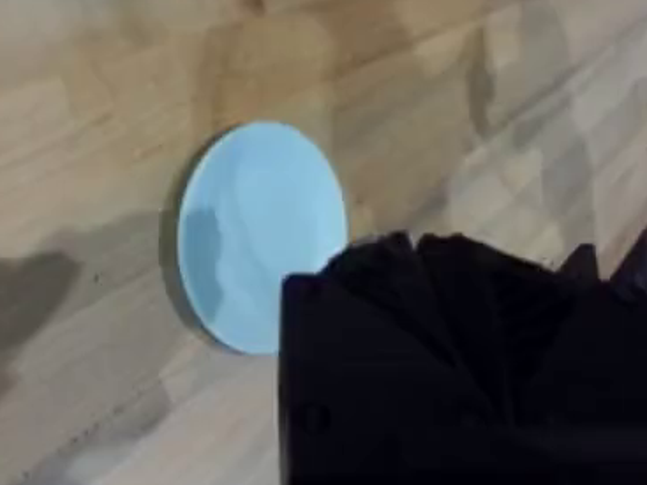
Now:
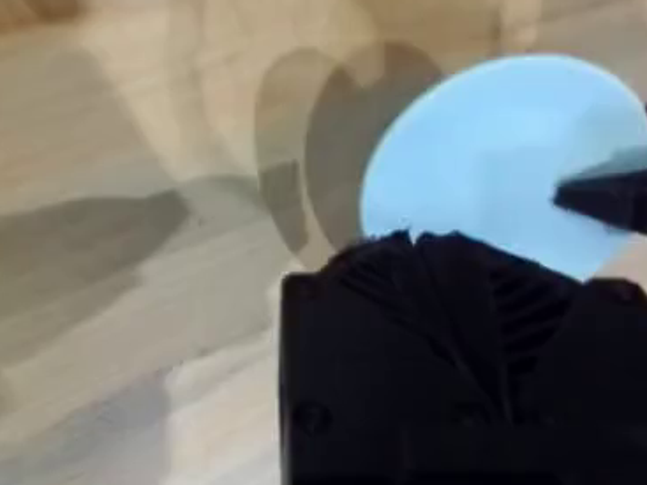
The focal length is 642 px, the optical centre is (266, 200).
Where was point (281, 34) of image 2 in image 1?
[144, 94]
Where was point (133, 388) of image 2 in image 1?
[47, 462]
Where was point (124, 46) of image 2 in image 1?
out of view
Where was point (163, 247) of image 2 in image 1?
[58, 312]
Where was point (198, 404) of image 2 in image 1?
[117, 467]
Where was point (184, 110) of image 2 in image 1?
[61, 175]
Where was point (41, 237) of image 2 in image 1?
out of view
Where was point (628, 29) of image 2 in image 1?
[449, 58]
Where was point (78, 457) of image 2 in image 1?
out of view
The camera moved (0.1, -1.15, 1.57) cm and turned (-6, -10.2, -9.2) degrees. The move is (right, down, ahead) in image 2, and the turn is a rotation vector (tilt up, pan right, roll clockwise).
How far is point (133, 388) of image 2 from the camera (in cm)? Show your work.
Same point in image 1: (47, 462)
Lens distortion: small
With the camera's turn undone = (47, 462) rotated by (6, 10.2, 9.2) degrees = (143, 350)
Shift in y = 350 - 388 = -38 px
Pixels from centre = 350 - 200 = 150 px
Depth = (focal length * move down - pixels from centre * move ahead) / shift = (642 * (-1.15) - 150 * 1.57) / (-38) = (-738.3 - 235.5) / (-38) = -973.8 / (-38) = 25.6 cm
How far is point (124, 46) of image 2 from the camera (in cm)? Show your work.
Same point in image 1: out of view, so can't triangulate
Estimated depth: about 22.8 cm
